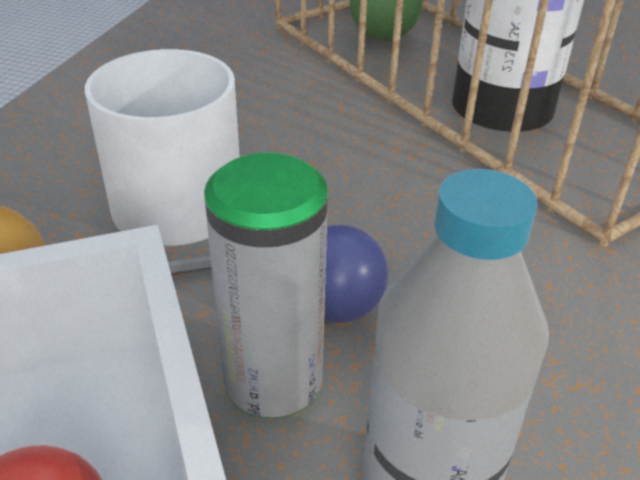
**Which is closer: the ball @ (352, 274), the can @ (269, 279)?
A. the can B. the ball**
A

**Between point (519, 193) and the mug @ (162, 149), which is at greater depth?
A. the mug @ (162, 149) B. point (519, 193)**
A

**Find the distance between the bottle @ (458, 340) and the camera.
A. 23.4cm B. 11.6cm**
A

